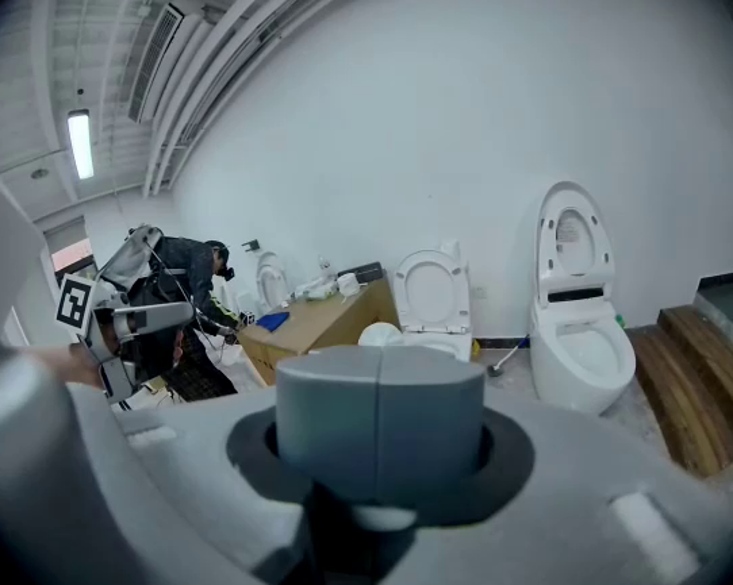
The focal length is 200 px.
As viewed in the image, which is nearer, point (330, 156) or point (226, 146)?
point (330, 156)

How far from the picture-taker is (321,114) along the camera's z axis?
41.88 inches

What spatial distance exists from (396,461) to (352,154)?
1.400 meters

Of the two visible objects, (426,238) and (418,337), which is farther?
(426,238)

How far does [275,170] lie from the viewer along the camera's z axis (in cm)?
143.5

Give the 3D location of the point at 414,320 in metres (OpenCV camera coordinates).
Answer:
(0.250, 0.151, 1.048)

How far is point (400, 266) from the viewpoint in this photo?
0.973m

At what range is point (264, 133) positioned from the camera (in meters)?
1.318

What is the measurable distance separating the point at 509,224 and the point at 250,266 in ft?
7.937

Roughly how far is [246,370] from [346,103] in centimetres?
194.5

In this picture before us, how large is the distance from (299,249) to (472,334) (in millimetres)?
1500

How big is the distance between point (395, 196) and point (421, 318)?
2.345 feet

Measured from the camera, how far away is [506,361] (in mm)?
1119

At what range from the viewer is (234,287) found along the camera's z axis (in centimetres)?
212.7

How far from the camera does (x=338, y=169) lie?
3.922ft

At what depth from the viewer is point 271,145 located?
1341 mm

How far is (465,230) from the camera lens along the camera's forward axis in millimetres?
1020

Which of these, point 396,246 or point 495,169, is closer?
point 495,169

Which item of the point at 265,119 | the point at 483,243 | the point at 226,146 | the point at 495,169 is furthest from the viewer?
the point at 226,146

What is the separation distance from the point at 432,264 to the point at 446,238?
30.8cm

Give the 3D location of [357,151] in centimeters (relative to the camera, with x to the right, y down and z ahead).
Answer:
(-6.2, -86.3, 108.7)

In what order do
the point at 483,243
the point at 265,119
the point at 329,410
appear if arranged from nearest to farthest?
the point at 329,410
the point at 483,243
the point at 265,119

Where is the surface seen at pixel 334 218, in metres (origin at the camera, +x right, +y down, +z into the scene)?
(-0.228, -0.524, 1.374)
